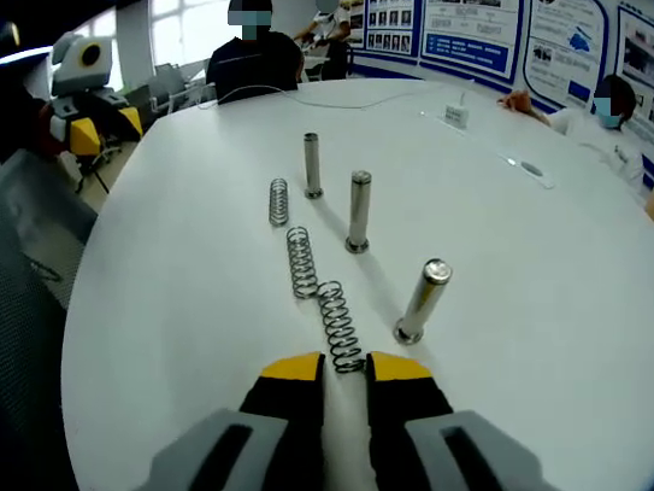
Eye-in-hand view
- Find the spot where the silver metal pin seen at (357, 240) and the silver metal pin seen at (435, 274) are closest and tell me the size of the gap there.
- 6.2 cm
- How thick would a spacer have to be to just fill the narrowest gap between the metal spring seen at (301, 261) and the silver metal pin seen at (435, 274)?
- 5.2 cm
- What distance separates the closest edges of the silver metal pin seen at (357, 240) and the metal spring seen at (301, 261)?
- 2.4 cm
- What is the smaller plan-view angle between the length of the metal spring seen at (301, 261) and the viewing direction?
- 9°
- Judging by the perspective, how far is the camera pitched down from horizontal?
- 45°
